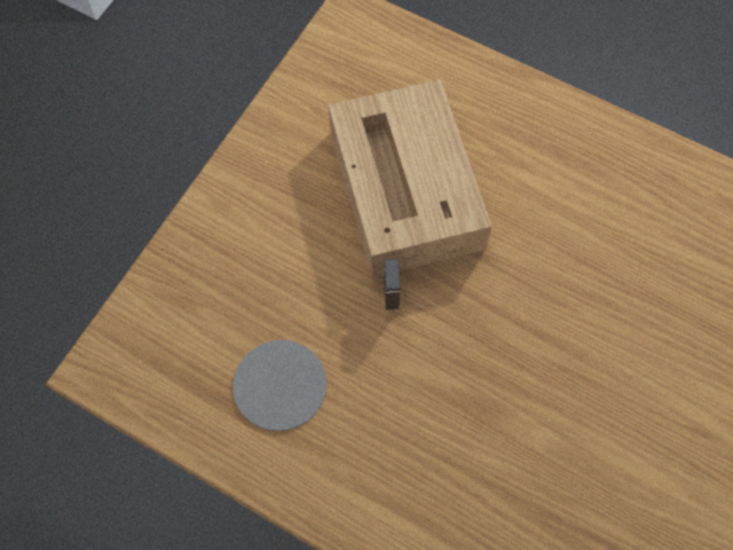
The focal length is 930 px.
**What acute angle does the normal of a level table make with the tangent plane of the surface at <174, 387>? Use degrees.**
90

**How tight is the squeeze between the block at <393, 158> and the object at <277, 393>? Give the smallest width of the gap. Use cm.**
11

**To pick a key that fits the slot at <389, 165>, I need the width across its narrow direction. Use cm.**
3

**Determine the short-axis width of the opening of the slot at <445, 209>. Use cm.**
1

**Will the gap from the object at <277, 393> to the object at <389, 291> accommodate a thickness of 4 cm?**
yes

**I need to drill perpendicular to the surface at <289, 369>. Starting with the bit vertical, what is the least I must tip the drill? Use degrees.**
0

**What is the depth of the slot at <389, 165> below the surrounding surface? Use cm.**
3

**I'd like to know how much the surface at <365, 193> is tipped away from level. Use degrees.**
0

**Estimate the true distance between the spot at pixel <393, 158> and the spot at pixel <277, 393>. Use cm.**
30

